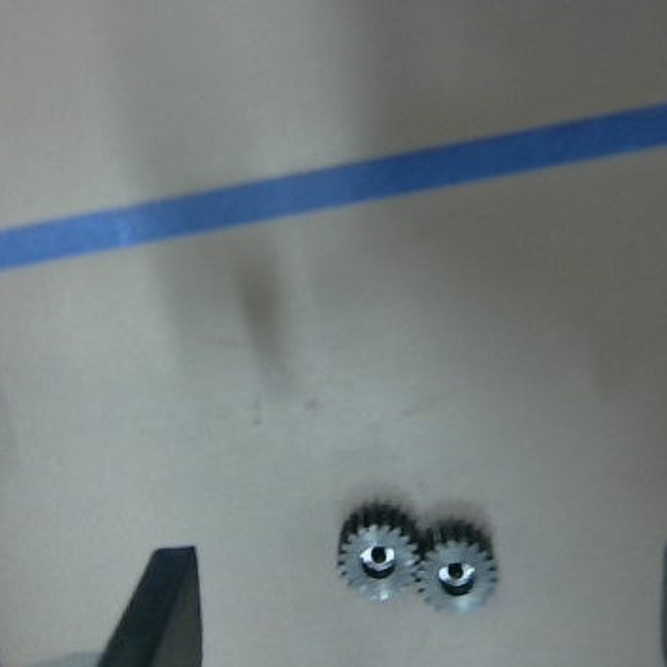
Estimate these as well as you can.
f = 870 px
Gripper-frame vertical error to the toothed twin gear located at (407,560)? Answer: Down: 3 cm.
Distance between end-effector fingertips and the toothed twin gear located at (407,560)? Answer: ~7 cm.
